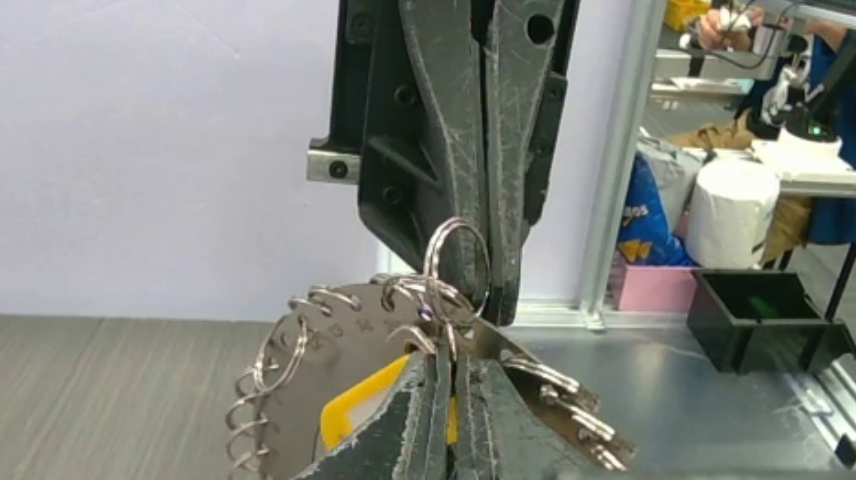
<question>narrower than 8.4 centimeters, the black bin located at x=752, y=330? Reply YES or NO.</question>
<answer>NO</answer>
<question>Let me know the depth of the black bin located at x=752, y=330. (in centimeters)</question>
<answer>80.7 centimeters</answer>
